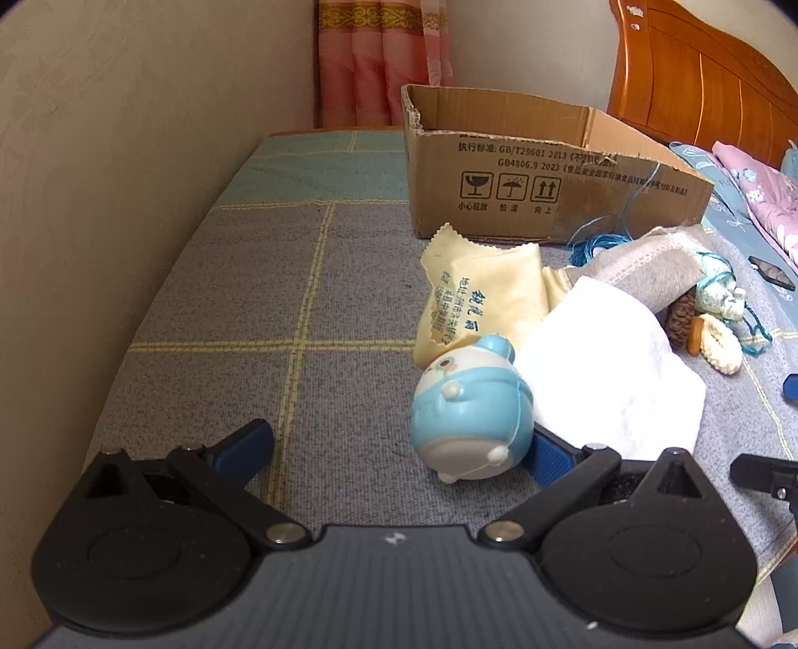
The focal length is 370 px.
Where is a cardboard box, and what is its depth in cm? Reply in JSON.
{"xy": [499, 165], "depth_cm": 20.5}
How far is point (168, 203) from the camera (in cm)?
24.1
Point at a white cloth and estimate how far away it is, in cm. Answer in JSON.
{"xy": [599, 368], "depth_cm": 15.3}
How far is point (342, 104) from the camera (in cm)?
71.5
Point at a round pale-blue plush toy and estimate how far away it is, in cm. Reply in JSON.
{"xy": [472, 402], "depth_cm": 10.8}
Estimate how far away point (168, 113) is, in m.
0.214
